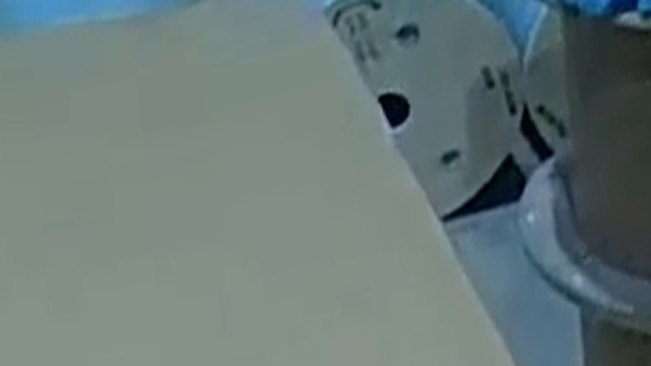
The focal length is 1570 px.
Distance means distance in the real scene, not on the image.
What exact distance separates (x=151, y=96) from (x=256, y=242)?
28.0 cm

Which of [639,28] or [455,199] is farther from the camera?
[455,199]

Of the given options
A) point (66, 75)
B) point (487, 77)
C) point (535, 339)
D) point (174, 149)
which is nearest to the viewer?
point (66, 75)

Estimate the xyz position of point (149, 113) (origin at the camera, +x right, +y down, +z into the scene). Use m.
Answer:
(-0.117, -0.047, 1.049)

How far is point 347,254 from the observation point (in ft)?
4.679

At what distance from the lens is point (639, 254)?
1332 mm

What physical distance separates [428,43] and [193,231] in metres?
0.825

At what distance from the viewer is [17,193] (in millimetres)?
1022

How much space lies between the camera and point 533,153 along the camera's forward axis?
218.9 centimetres

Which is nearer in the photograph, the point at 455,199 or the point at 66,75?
the point at 66,75

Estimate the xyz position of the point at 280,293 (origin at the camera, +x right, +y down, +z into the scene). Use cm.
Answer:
(-3.9, 9.4, 135.9)

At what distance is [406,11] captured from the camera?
6.380 feet

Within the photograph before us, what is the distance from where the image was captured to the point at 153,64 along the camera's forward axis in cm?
100.8

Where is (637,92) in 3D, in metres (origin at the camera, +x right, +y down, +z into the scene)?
(0.245, -0.071, 1.224)

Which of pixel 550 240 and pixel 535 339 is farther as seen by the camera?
pixel 535 339

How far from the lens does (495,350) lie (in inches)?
64.68

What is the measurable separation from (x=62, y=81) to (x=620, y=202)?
1.725 feet

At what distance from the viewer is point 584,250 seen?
1.308 metres

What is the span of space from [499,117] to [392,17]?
28.7 centimetres

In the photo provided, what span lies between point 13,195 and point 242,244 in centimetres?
28.6

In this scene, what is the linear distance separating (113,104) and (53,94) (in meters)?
0.050

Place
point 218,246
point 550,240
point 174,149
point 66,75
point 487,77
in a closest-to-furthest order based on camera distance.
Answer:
point 66,75, point 174,149, point 218,246, point 550,240, point 487,77

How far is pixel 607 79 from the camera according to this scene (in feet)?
3.983
